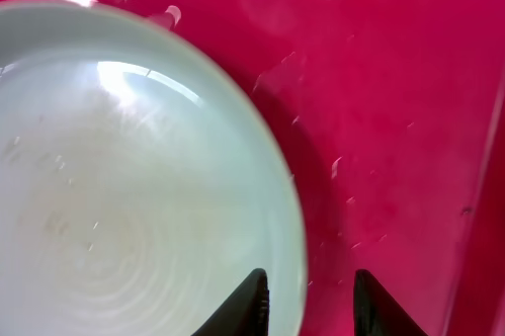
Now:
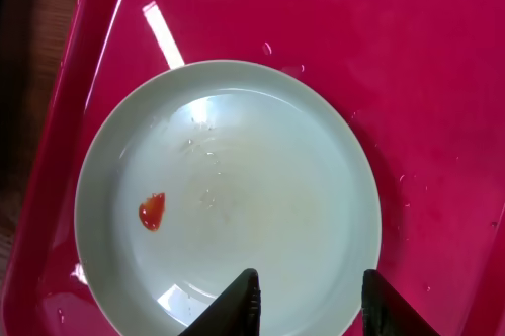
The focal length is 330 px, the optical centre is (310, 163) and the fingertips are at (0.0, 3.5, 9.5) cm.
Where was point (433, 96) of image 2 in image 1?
[368, 41]
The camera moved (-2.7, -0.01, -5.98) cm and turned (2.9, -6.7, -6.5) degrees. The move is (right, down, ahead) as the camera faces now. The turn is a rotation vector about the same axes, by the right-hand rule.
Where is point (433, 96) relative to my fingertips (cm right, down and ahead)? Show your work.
Same point in image 1: (368, 41)
Lens distortion: small
Corrected for the turn = (368, 41) rotated by (-2.9, 6.7, 6.5) degrees = (420, 66)
Disparity in y = 66 - 96 = -30 px
Pixels from centre = 66 - 163 = -97 px
Depth = (focal length · move down - pixels from centre · move ahead) / disparity = (330 · (-0.01) - (-97) · (-5.98)) / (-30) = (-3.3 - 580.06) / (-30) = -583.36 / (-30) = 19.4 cm
Right of the camera = (x - centre x) · depth / focal length = (433 - 310) · 19.4 / 330 = 7.2 cm
Down from the camera = (y - centre y) · depth / focal length = (96 - 163) · 19.4 / 330 = -3.9 cm
From the fingertips = (right, down, depth) - fingertips = (7.2, -3.9, 19.4) - (0.0, 3.5, 9.5) = (7.2, -7.4, 9.9) cm
Is that point where the fingertips would close? no
